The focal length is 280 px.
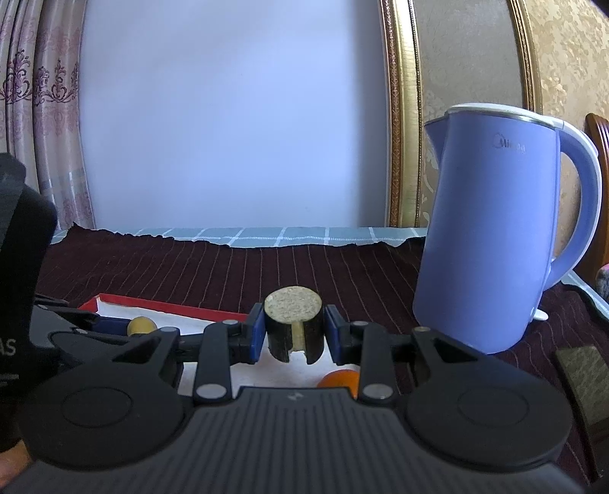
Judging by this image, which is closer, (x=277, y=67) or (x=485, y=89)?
(x=485, y=89)

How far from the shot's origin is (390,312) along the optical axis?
0.993ft

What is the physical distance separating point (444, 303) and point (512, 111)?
0.19 m

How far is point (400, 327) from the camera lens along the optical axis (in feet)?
0.91

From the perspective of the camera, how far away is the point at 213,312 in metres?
0.26

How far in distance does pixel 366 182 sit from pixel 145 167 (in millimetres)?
747

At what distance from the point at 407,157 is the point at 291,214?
1.222 feet

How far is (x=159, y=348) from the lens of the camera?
0.07 meters

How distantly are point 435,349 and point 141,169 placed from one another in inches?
41.50

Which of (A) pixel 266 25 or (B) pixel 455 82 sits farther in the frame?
(A) pixel 266 25

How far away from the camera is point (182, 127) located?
0.80 m

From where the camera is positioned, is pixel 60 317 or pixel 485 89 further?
pixel 485 89

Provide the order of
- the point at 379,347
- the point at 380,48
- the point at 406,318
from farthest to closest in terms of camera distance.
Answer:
1. the point at 380,48
2. the point at 406,318
3. the point at 379,347

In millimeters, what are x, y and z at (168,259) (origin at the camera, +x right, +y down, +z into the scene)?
(-219, 30, 453)

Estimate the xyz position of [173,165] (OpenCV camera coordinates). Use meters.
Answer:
(-0.406, -0.253, 0.855)

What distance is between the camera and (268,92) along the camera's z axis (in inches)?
27.73

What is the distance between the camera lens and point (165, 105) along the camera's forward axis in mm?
785

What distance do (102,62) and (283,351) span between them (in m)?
1.27

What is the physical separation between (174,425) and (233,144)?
2.703 feet

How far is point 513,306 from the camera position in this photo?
0.20 m

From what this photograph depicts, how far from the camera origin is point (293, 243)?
0.51 m

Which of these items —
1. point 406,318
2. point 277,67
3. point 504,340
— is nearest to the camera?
point 504,340

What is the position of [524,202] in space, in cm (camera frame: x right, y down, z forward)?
(19.0, -3.3, 17.8)
